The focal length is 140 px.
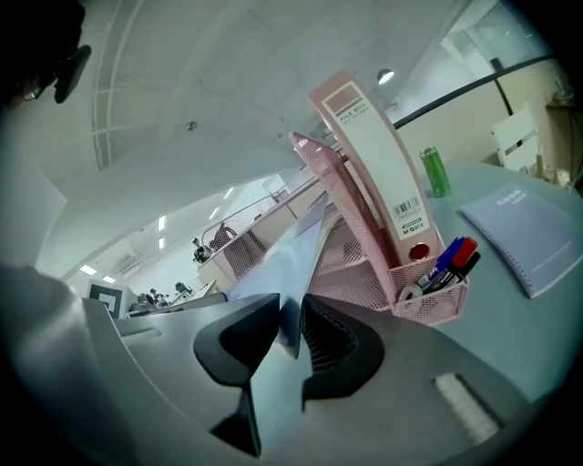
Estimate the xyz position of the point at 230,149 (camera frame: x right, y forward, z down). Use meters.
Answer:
(-1.665, 3.244, -2.089)

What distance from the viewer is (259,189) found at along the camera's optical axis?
5635mm

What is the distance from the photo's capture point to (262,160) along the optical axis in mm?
4260

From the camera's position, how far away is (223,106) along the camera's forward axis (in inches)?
87.34

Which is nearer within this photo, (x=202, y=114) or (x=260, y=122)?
(x=202, y=114)

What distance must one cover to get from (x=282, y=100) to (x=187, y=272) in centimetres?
763.5

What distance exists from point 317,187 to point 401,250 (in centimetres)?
58.6

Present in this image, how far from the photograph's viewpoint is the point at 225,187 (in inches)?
121.58

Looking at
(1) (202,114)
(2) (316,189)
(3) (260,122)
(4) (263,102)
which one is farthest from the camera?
(3) (260,122)

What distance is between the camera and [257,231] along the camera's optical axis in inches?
39.02

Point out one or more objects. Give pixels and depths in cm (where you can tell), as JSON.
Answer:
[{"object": "organizer", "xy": [364, 251]}, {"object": "pink file box", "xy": [373, 150], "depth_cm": 12.3}, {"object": "green can", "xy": [434, 171]}]

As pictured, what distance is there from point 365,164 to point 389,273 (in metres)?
0.15

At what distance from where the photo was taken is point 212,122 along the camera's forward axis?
239.3 centimetres

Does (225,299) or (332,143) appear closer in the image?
(225,299)

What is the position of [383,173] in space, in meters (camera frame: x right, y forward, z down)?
(0.100, 0.129, -0.059)

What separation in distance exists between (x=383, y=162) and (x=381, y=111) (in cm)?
5.6

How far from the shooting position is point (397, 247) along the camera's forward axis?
0.518 ft

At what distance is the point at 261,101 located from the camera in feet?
8.83
